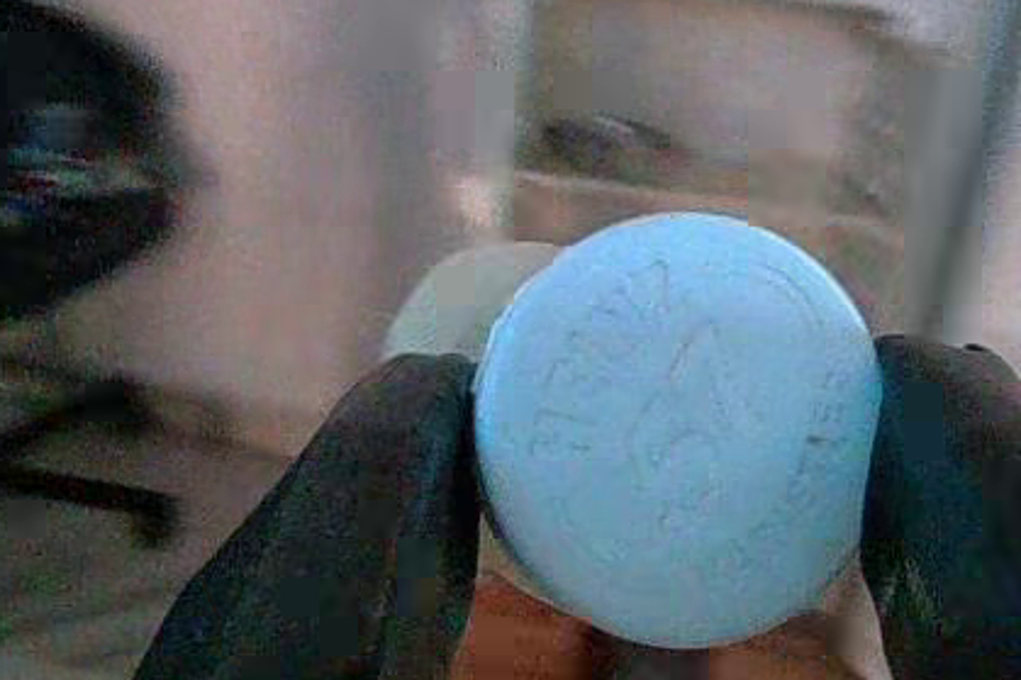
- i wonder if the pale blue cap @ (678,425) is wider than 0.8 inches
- yes
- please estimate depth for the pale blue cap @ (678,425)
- 0.089 metres
